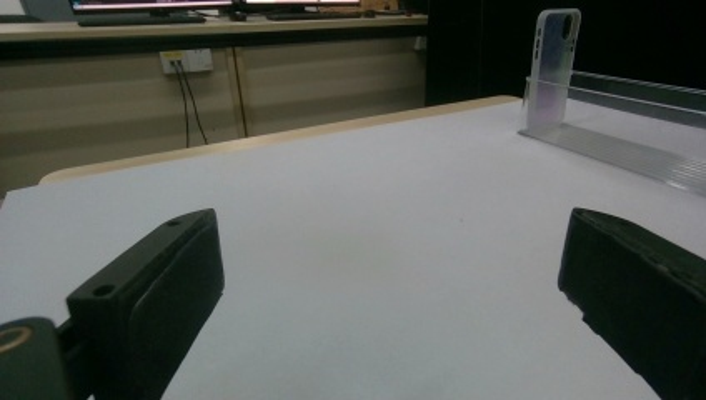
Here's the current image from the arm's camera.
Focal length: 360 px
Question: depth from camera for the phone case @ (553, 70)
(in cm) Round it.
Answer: About 46 centimetres

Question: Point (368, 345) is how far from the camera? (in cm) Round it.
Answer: About 20 centimetres

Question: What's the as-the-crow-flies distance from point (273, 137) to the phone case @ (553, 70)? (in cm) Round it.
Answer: About 39 centimetres

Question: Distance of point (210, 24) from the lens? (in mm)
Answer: About 1272 millimetres

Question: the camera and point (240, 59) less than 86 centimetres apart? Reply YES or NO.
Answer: NO

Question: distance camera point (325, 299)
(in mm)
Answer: About 227 millimetres

